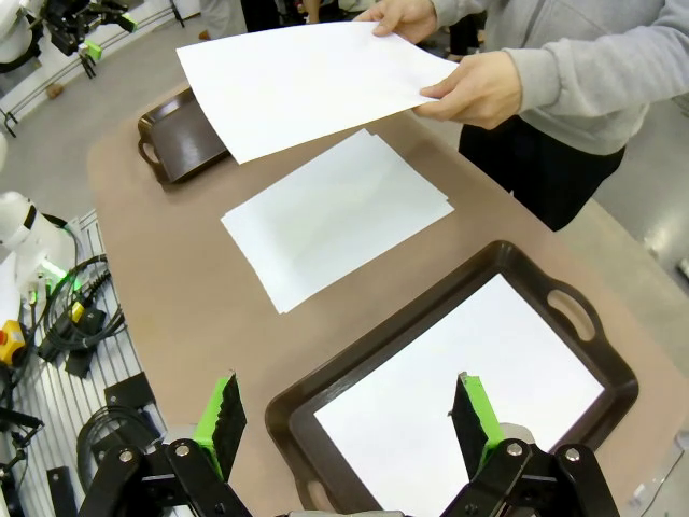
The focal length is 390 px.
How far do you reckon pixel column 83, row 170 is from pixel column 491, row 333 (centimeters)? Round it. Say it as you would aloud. Two hundred fifty-seven centimetres
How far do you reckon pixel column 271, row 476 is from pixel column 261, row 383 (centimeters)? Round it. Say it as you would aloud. Twelve centimetres
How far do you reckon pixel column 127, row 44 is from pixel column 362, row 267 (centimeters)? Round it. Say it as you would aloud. Three hundred ninety-six centimetres
